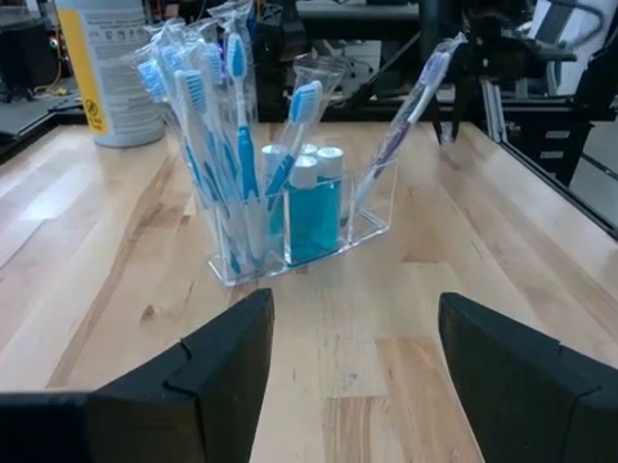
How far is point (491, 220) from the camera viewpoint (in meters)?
0.46

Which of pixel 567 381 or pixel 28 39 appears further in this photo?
pixel 28 39

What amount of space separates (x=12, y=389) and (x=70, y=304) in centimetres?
8.4

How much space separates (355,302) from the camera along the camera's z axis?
0.34 meters

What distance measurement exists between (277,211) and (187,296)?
105 millimetres

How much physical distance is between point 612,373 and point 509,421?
1.9cm

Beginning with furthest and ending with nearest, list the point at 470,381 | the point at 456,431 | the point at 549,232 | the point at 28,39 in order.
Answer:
1. the point at 28,39
2. the point at 549,232
3. the point at 456,431
4. the point at 470,381

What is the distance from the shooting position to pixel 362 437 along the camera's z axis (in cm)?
24.5

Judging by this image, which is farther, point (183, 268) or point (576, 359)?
point (183, 268)

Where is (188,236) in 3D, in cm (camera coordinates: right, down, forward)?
(-12.3, 0.5, 42.8)

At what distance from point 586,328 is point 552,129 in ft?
2.07

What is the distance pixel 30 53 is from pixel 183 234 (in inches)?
157.73

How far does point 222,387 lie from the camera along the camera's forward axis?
69 mm

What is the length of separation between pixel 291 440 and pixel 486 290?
217mm

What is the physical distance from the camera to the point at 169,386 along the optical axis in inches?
2.39

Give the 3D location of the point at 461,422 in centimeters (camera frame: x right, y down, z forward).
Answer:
(9.4, 11.8, 25.3)

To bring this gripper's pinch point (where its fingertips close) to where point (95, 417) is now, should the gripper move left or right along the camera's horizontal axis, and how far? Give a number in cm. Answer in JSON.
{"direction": "left", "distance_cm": 3.2}

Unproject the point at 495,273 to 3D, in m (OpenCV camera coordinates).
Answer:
(0.173, 0.039, 0.382)

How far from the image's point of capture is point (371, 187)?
16.70 inches

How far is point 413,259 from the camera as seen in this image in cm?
39.7

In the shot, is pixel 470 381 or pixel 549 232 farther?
pixel 549 232

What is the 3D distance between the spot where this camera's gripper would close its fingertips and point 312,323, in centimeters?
22.6

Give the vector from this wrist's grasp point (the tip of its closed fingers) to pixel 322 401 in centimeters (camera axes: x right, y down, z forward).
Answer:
(-0.4, 9.1, 16.1)

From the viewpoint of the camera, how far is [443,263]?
393 mm

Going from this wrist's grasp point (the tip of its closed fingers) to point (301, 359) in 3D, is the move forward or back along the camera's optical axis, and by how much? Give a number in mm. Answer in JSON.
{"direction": "forward", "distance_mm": 190}

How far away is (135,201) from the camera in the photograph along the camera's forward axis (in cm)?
49.2

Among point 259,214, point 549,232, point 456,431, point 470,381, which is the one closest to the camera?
point 470,381
